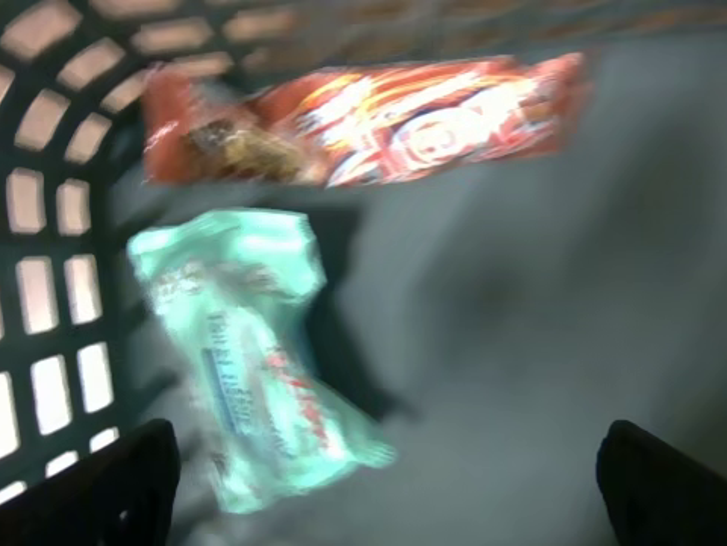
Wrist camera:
**What's the horizontal offset of the mint packet @ (255, 349) from the tool tip in this view?
A) 42 mm to the left B) 42 mm to the right**
A

**Find the depth of the mint packet @ (255, 349).
A) 288 mm B) 160 mm C) 518 mm D) 89 mm**
B

